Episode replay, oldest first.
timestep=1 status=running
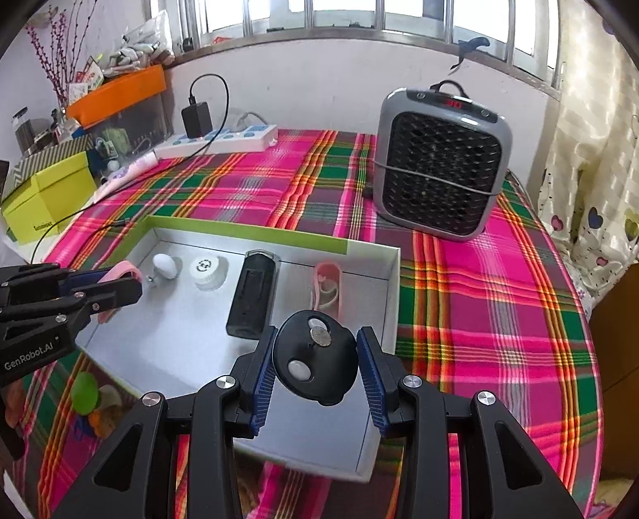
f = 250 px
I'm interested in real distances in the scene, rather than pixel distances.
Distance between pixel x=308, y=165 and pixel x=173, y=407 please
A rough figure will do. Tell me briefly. About 33 cm.
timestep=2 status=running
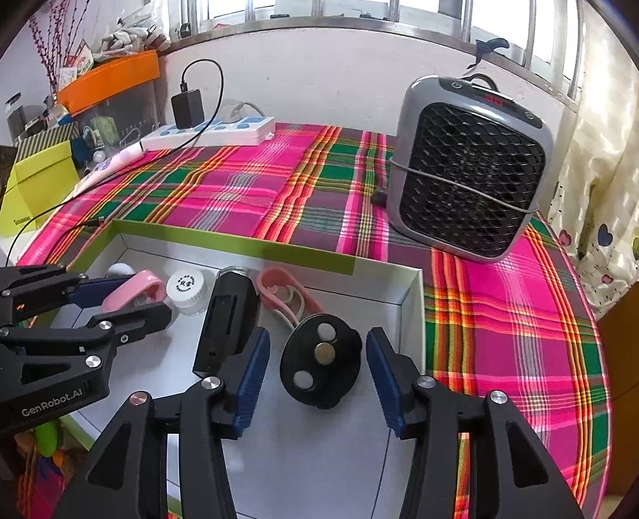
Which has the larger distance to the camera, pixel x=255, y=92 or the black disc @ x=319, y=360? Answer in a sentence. Pixel x=255, y=92 is deeper.
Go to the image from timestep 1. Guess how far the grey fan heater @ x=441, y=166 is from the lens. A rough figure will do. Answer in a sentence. The depth is 18 cm.
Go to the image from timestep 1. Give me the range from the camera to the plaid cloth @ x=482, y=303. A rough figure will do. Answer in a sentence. It's roughly 18 cm from the lens.
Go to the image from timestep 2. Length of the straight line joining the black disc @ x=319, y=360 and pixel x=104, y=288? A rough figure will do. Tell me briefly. Somewhere around 14 cm.
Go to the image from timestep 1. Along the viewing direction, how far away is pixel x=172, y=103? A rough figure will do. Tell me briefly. About 49 cm.
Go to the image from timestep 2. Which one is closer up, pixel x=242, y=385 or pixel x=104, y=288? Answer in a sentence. It's pixel x=242, y=385.
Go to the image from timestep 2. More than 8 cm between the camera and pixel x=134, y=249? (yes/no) yes
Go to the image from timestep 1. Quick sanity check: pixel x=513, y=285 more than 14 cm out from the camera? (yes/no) yes
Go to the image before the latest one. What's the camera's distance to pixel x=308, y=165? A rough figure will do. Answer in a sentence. It's roughly 34 cm from the lens.
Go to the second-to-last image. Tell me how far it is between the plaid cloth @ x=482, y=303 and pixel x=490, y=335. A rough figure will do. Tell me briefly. Approximately 3 cm.
